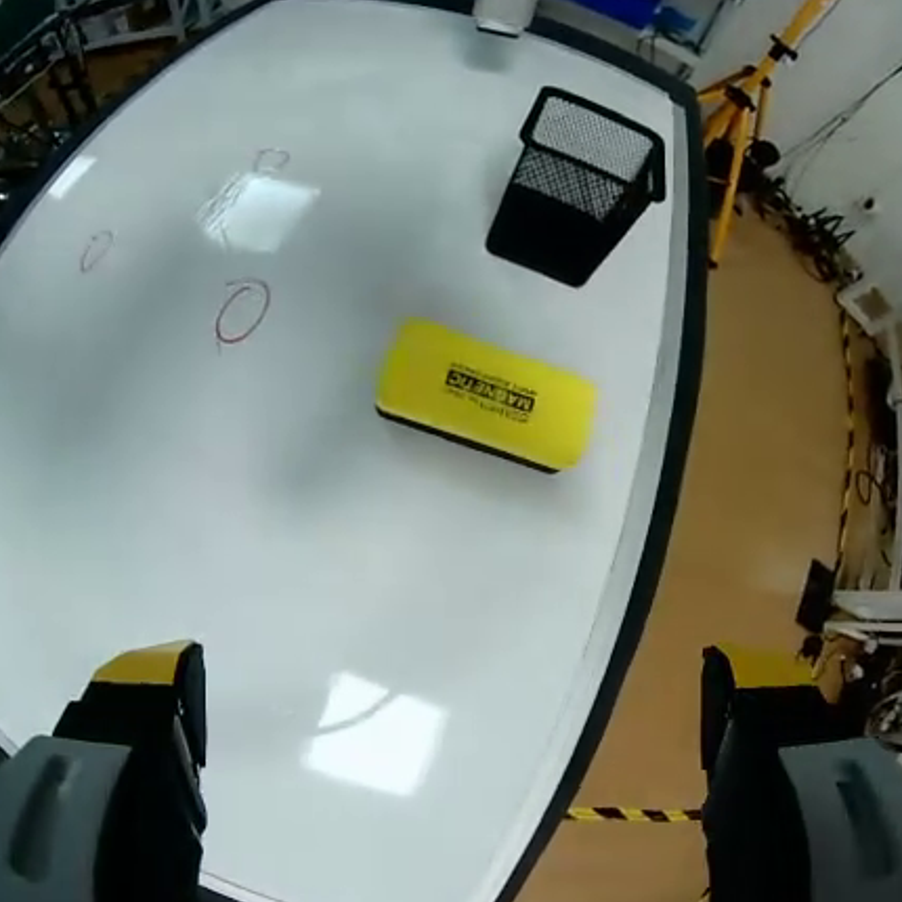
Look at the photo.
**Question:** With axes x right, y down, z forward, give the vector in meters that goes from the camera to the yellow eraser.
**Answer:** (0.000, -0.036, 0.215)

